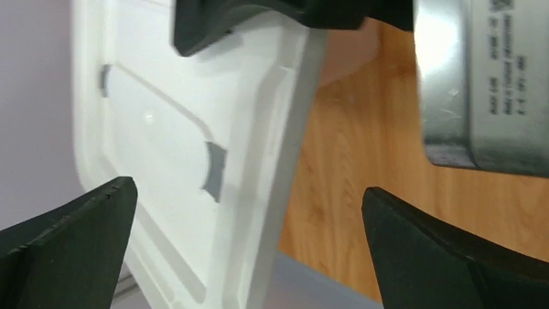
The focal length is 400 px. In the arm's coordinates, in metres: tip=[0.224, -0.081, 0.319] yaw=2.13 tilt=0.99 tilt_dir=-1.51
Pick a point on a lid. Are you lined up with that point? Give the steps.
Lid: pixel (189, 122)
Spot straight below the gripper: (257, 187)
Offset right in the picture ≈ -0.075 m
Offset up in the picture ≈ -0.003 m
Picture right, in the arm's axes = (cos(yaw), sin(yaw)) = (cos(2.13), sin(2.13)) = (-0.531, 0.848)
Picture up, in the arm's axes = (-sin(yaw), cos(yaw)) = (-0.848, -0.531)
Move = offset right * picture right + offset up * picture up = -0.075 * (-0.531, 0.848) + (-0.003) * (-0.848, -0.531) = (0.042, -0.062) m
Goal = tip + move = (0.224, -0.081) + (0.042, -0.062) = (0.266, -0.143) m
Length of the move = sqrt(0.042^2 + (-0.062)^2) = 0.075 m
Lined up (within 0.02 m)? 0.075 >= 0.02, so no
